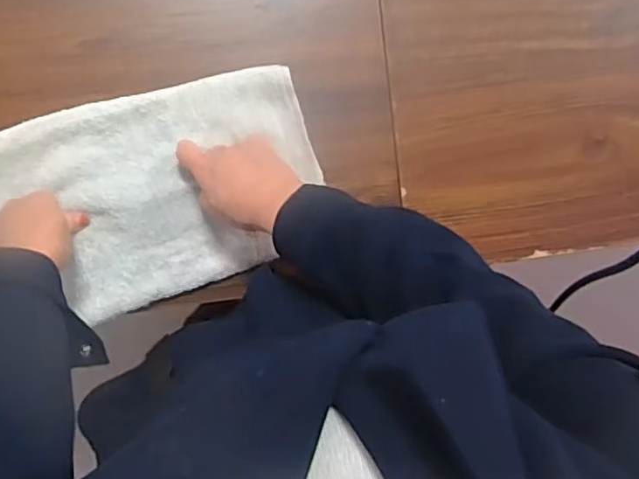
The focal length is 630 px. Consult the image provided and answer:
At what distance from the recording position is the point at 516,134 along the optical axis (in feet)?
2.29

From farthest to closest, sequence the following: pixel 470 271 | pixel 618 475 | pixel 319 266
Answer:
pixel 319 266 → pixel 470 271 → pixel 618 475

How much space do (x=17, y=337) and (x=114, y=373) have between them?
9.59 inches

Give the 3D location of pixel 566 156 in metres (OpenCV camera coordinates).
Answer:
(0.264, -0.089, 0.700)

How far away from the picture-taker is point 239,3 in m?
0.66

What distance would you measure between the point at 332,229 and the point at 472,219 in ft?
0.90

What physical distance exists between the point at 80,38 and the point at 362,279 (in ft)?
1.32

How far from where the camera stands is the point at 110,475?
0.26 m

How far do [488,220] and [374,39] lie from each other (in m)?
0.23

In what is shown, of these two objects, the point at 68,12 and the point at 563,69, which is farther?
the point at 563,69

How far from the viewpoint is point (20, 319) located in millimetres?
458

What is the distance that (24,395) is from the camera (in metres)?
0.43

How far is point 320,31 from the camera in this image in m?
0.67

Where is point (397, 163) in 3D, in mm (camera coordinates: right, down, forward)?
(82, -80, 683)

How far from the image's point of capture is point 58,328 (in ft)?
1.54

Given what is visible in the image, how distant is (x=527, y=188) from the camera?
70.2 centimetres

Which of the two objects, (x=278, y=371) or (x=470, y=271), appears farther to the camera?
(x=470, y=271)

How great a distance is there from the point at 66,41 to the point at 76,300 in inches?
10.39

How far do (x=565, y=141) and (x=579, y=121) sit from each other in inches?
1.26

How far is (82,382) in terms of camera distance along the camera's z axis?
2.184 feet

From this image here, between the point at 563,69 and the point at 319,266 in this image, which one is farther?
the point at 563,69

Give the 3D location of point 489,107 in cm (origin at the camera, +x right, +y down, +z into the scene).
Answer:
(18.3, -14.2, 69.7)

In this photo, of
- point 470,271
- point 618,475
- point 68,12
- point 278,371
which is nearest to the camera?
point 618,475
